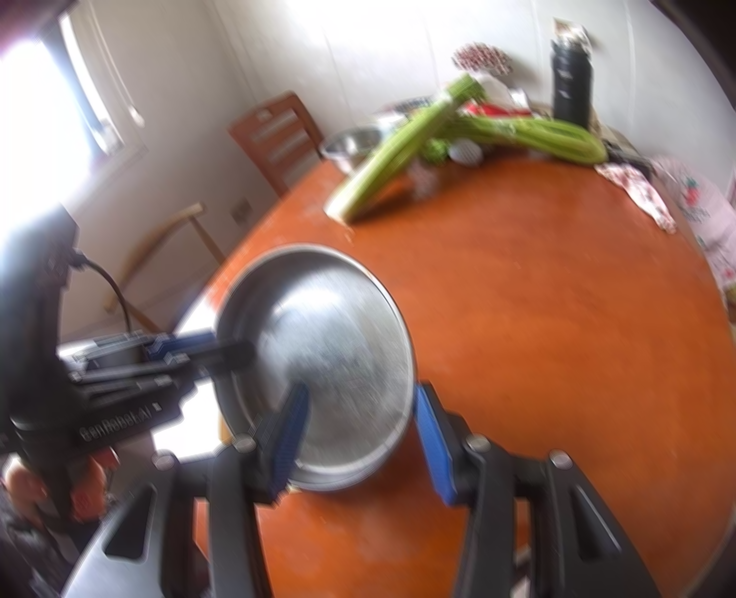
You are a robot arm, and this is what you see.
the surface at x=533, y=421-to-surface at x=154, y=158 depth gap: 0.517 meters
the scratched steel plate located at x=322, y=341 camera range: 0.159 meters
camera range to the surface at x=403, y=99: 0.872 meters
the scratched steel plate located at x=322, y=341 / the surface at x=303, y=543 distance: 0.180 meters
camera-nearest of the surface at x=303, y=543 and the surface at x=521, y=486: the surface at x=521, y=486
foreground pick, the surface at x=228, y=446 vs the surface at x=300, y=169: the surface at x=228, y=446
